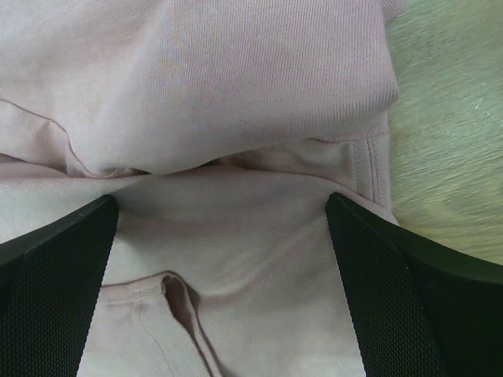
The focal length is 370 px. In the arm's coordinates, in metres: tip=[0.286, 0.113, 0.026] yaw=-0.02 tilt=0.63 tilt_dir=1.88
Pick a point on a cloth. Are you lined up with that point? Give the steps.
Cloth: at (199, 74)
Going straight down, the gripper lands at: (219, 203)
Offset right in the image ≈ -0.001 m
Offset up in the image ≈ 0.052 m
Image right, in the arm's axes = (cos(yaw), sin(yaw)) = (cos(-0.02), sin(-0.02)) = (1.000, -0.020)
Image up, in the arm's axes = (-sin(yaw), cos(yaw)) = (0.020, 1.000)
Move = offset right · image right + offset up · image up = -0.001 · (1.000, -0.020) + 0.052 · (0.020, 1.000) = (0.000, 0.052) m
Goal = tip + move = (0.286, 0.113) + (0.000, 0.052) = (0.286, 0.165) m
Length of the move = √(0.000² + 0.052²) = 0.052 m
Lined up (within 0.02 m)? 0.052 ≥ 0.02, so no
